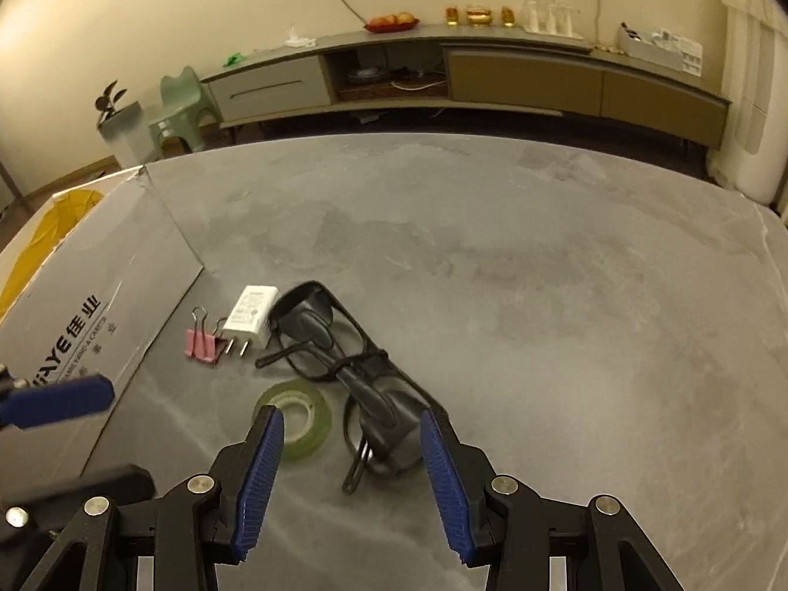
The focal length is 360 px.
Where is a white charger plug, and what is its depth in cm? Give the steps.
Pixel: (246, 325)
Opposite edges: (242, 355), (254, 286)
Size in the image = sqrt((254 - 242)^2 + (355 - 286)^2) = 70 px
Physical size ≈ 5.2 cm
Distance = focal length * physical size / size in the image = 360 * 5.2 / 70 = 26.7 cm
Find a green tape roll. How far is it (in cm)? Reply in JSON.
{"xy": [301, 444], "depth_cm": 19.9}
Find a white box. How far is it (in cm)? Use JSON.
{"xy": [92, 309], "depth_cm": 22.2}
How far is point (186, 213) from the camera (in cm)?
42.0
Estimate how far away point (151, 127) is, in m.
1.60
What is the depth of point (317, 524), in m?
0.17
